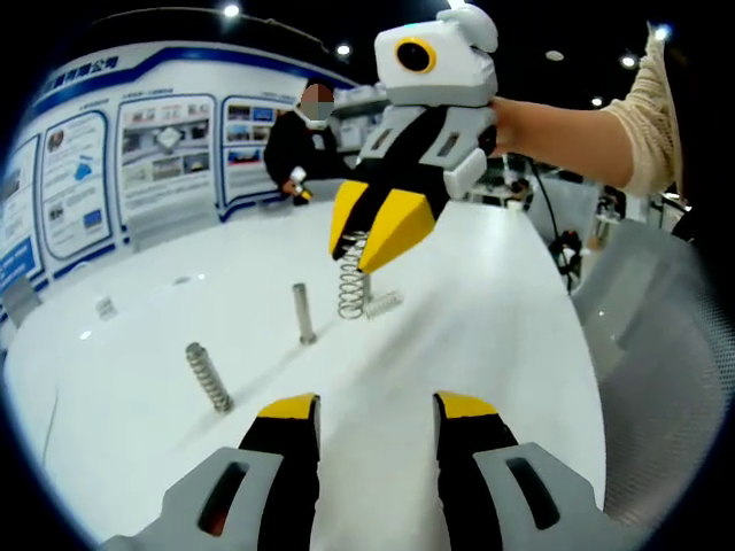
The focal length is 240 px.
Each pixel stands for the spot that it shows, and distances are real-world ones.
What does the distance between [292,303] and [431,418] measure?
8.23 inches

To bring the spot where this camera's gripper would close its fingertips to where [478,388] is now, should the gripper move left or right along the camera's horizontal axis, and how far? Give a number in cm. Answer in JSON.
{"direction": "right", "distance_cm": 7.9}

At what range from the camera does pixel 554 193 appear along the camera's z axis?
1.20 m

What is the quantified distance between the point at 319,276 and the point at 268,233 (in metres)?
0.39

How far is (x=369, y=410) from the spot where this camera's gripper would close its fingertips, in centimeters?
4.6

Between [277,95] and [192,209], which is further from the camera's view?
[277,95]

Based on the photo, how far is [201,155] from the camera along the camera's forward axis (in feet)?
4.87

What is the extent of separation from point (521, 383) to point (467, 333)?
0.261 feet

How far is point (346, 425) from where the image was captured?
13.9 centimetres

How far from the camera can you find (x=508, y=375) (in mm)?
169

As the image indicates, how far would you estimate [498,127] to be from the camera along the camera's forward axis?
14.0cm

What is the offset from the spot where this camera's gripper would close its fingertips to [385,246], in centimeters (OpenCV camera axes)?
(0.3, -7.6, 0.3)

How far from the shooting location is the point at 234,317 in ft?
0.83

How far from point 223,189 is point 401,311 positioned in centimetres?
219.8

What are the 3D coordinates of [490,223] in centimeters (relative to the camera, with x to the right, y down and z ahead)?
(43.2, -20.9, 78.9)

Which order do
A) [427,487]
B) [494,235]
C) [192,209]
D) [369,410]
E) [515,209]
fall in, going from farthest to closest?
[515,209] → [192,209] → [494,235] → [369,410] → [427,487]

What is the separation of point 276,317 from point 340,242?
16.4 cm

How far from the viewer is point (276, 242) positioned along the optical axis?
1.815 feet

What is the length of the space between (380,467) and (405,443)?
23mm

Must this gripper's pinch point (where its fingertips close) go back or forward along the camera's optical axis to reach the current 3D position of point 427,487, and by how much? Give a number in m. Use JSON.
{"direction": "back", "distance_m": 0.020}

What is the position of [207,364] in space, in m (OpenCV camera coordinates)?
(-0.104, 0.053, 0.122)

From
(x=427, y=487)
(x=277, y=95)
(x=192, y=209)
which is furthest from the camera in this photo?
(x=277, y=95)

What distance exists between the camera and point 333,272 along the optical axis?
1.230 feet

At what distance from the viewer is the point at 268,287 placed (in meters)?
0.33

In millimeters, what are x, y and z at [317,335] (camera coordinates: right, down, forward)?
(-52, 53, 229)

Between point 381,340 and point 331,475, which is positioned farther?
point 381,340

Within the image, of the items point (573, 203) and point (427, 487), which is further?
point (573, 203)
